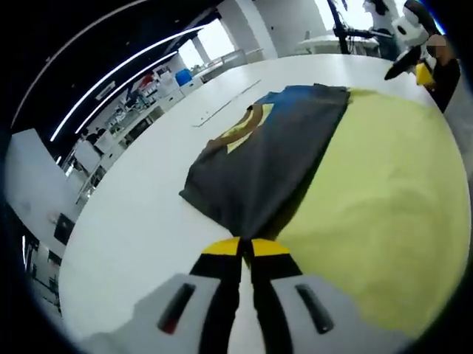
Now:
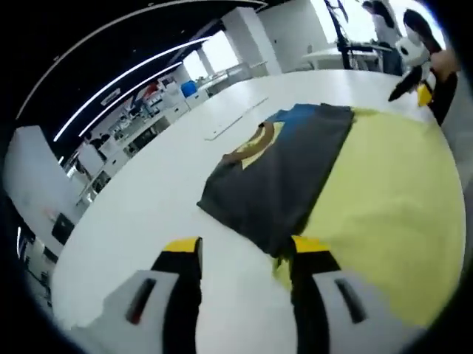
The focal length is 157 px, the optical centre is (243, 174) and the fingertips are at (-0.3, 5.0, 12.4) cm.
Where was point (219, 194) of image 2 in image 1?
[201, 182]
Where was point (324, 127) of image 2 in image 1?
[316, 107]
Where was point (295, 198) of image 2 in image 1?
[279, 183]
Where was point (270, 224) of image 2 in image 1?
[251, 213]
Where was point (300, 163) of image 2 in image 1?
[288, 146]
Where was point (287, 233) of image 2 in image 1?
[268, 223]
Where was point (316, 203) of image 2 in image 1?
[308, 189]
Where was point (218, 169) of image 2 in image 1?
[202, 155]
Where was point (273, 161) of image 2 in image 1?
[259, 145]
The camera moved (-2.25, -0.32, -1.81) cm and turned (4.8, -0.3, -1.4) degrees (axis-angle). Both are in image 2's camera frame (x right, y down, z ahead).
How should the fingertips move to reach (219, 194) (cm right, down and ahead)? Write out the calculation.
Match in image 1: (201, 182)
Lens distortion: small
Corrected for the turn = (201, 182) rotated by (-4.8, 0.3, 1.4) degrees = (201, 194)
Disparity in x = 201 - 219 = -18 px
Pixels from centre = 201 - 243 = -42 px
Depth = (focal length · move right - pixels from centre · move ahead) / disparity = (157 · (-2.25) - (-42) · (-1.81)) / (-18) = (-353.25 - 76.02) / (-18) = -429.27 / (-18) = 23.8 cm
Right of the camera = (x - centre x) · depth / focal length = (219 - 243) · 23.8 / 157 = -3.6 cm
Down from the camera = (y - centre y) · depth / focal length = (194 - 174) · 23.8 / 157 = 3.0 cm
Offset = (right, down, depth) - fingertips = (-3.6, 3.0, 23.8) - (-0.3, 5.0, 12.4) = (-3.3, -2.0, 11.4) cm
Between the fingers? no
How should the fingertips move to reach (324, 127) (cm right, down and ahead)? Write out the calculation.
Match in image 1: (316, 107)
Lens distortion: too large to triangulate
Depth ≈ 25.5 cm
Right of the camera ≈ 15.2 cm
Down from the camera ≈ -8.9 cm
Offset = (right, down, depth) - fingertips = (15.2, -8.9, 25.5) - (-0.3, 5.0, 12.4) = (15.5, -13.9, 13.1) cm
Between the fingers? no
